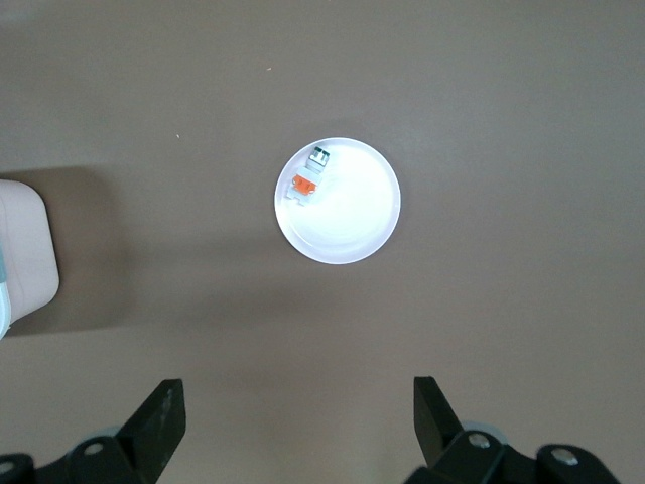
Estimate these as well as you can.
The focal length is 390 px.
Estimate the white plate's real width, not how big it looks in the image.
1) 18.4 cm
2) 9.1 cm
1
